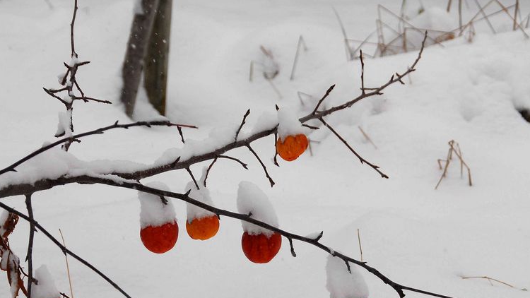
The camera's distance to the tree branch at pixel (x=94, y=269) comes out to 40.5 in.
The thin twig at pixel (x=353, y=150) appears at a camera distance of 42.4 in.
From the lens, the snow cap on fruit at pixel (x=255, y=208) is about 40.2 in away.
Measured from the camera, the surface at (x=148, y=225) is 40.8 in away.
